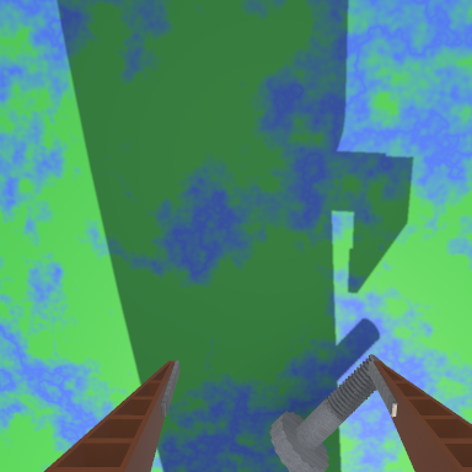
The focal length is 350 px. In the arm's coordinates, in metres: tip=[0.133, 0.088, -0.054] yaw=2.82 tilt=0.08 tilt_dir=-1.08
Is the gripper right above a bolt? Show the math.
Bolt: at (320, 424)
Spot straight below the gripper: (273, 328)
Gap right in the image: about 0.021 m
Gap up in the image: about -0.036 m
Image right, in the arm's axes = (cos(yaw), sin(yaw)) = (cos(2.82), sin(2.82)) = (-0.949, 0.316)
Image up, in the arm's axes = (-sin(yaw), cos(yaw)) = (-0.316, -0.949)
Move = gap right * image right + gap up * image up = 0.021 * (-0.949, 0.316) + (-0.036) * (-0.316, -0.949) = (-0.009, 0.041) m
New position = tip + move = (0.133, 0.088) + (-0.009, 0.041) = (0.124, 0.129) m
Length of the move = sqrt((-0.009)^2 + 0.041^2) = 0.042 m
Lined up (within 0.02 m)? 0.042 >= 0.02, so no
